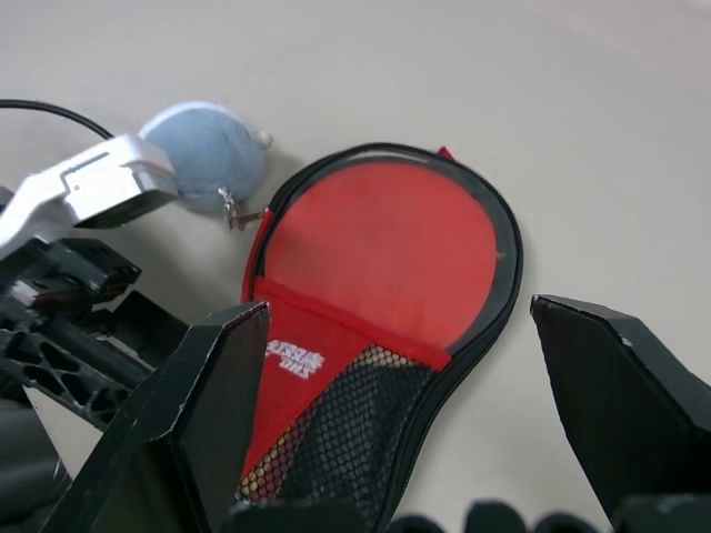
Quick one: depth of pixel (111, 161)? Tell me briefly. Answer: It's about 18.0 cm away.
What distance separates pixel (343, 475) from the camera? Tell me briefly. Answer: 21.3 cm, roughly.
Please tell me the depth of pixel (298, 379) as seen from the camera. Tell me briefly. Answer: 23.6 cm or so.
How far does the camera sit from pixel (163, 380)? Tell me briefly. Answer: About 6.6 cm.
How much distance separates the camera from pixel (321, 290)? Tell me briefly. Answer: That's 27.3 cm.
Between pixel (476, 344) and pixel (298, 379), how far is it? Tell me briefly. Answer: Roughly 10.4 cm in a straight line.
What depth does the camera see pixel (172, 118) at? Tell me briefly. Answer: Depth: 27.0 cm.
